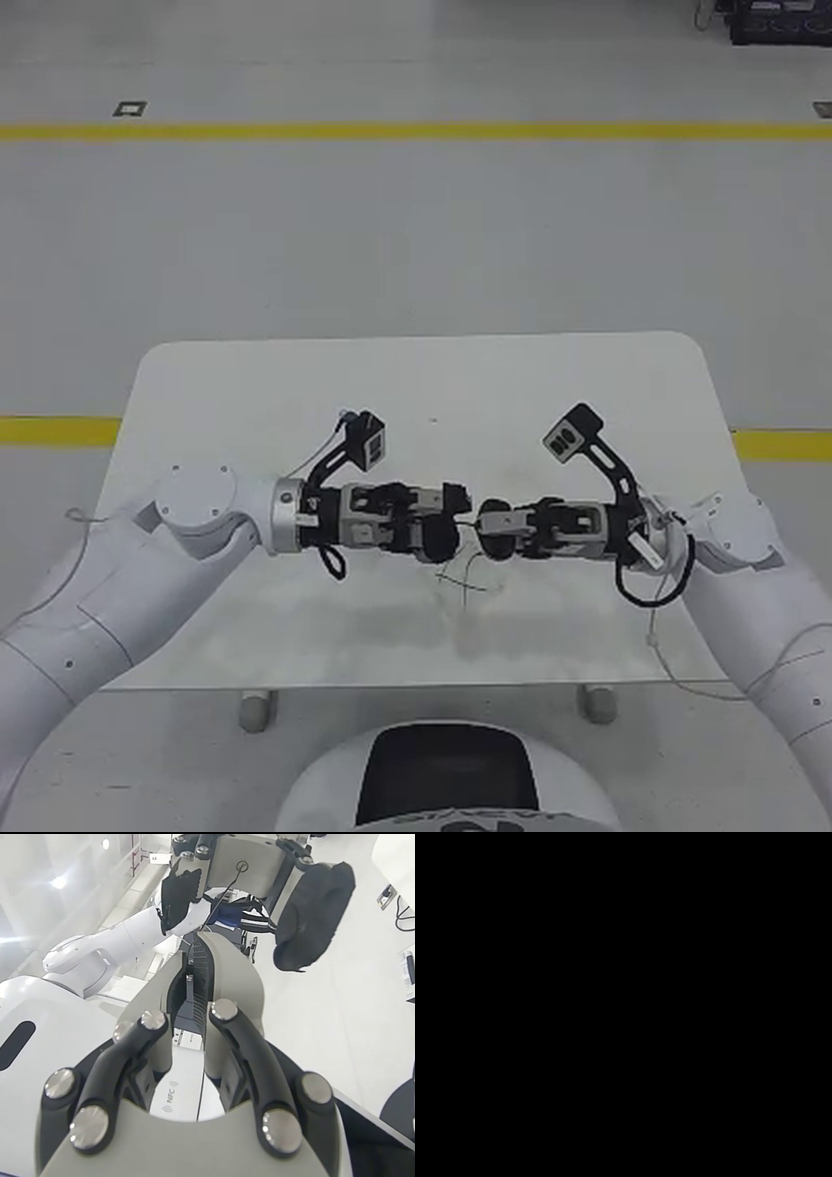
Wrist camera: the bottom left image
For this photo, is the point at 367,840 or the point at 37,981 closer to the camera? Answer: The point at 37,981
For this photo, is the point at 338,1054 or the point at 263,853 closer to the camera? Answer: The point at 263,853
For this photo, is the point at 7,902 or the point at 294,988 closer to the camera? Answer: The point at 294,988
How far is the point at 298,997 from me, looking through this camera? Round it. Answer: 247 cm
